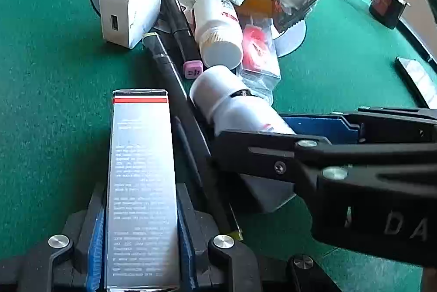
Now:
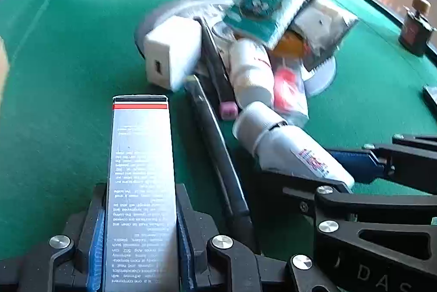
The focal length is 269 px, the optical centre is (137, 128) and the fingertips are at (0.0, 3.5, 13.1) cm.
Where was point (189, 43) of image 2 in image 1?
out of view
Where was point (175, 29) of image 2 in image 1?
out of view
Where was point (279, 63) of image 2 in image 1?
[247, 22]
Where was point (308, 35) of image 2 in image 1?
out of view
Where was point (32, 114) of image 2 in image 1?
out of view
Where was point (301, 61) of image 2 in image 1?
[271, 21]
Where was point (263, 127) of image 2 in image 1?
[222, 93]
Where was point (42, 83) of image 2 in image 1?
out of view
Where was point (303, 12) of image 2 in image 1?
out of view
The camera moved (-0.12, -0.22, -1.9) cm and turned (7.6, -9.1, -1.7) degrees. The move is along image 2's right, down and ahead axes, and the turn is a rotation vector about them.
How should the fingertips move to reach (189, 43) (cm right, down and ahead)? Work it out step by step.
Same point in image 1: out of view, so can't triangulate
Estimated depth ≈ 20.4 cm
Right of the camera ≈ 4.1 cm
Down from the camera ≈ -6.7 cm
From the fingertips = (right, down, depth) − fingertips = (4.1, -6.7, 20.4) − (0.0, 3.5, 13.1) = (4.1, -10.2, 7.3) cm
Would closing now pinch that exact spot? no
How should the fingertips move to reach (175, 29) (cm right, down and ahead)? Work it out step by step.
Same point in image 1: out of view, so can't triangulate
Estimated depth ≈ 19.9 cm
Right of the camera ≈ 3.0 cm
Down from the camera ≈ -7.8 cm
From the fingertips = (right, down, depth) − fingertips = (3.0, -7.8, 19.9) − (0.0, 3.5, 13.1) = (3.0, -11.3, 6.8) cm
Would closing now pinch that exact spot? no
